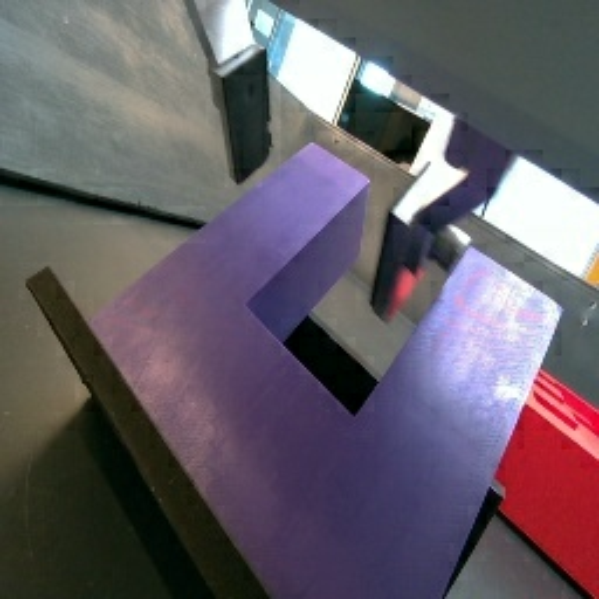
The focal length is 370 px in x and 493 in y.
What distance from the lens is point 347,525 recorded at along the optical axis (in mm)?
77

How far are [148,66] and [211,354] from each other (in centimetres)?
29.9

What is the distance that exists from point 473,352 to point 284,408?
5.4 cm

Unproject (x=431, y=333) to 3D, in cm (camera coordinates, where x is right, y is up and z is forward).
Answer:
(4.0, -0.7, 10.4)

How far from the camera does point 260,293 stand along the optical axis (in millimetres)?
114

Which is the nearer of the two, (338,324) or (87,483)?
(87,483)

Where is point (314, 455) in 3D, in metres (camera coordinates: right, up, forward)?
(0.005, -0.027, 0.085)

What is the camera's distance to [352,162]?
1.985 feet

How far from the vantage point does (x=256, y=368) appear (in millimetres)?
97

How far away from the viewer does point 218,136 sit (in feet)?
1.283

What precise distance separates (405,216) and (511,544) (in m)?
0.176

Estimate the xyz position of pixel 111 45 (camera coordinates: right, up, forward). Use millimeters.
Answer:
(-147, 154, 293)

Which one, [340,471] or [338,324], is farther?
[338,324]

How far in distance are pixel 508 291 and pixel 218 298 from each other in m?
0.091

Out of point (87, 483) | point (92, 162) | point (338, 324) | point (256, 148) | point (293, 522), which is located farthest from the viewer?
point (338, 324)

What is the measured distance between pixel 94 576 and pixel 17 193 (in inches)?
7.82

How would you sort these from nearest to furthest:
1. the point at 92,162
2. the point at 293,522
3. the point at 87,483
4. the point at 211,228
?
1. the point at 293,522
2. the point at 87,483
3. the point at 211,228
4. the point at 92,162

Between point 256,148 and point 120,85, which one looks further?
point 120,85

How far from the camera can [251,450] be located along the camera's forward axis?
8.5cm

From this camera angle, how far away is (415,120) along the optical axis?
2.164 metres

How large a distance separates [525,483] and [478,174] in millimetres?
183

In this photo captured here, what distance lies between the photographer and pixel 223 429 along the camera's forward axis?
8.7 centimetres

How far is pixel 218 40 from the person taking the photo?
0.131 metres
